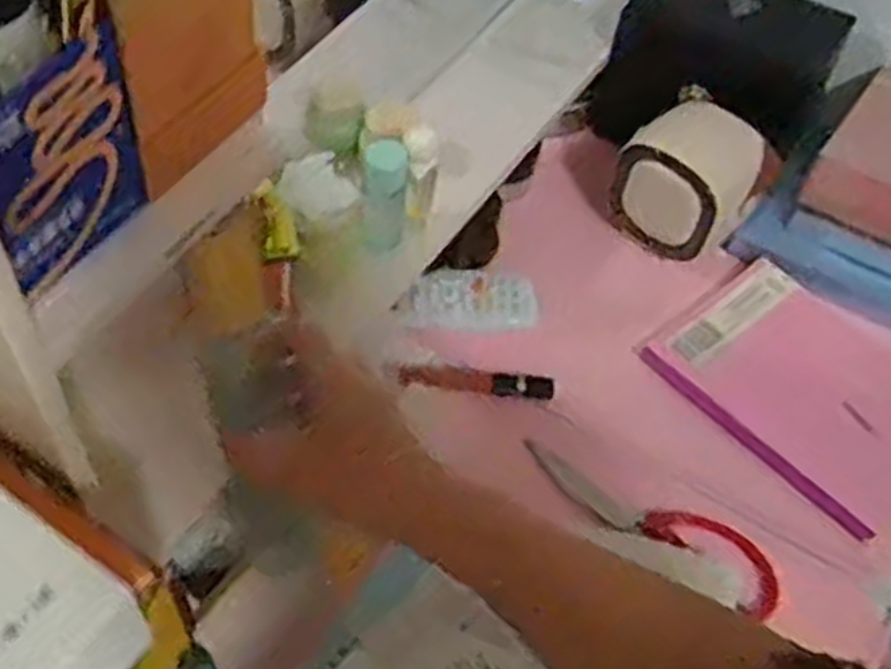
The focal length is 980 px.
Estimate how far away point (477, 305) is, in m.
0.738
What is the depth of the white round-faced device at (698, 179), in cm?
76.6
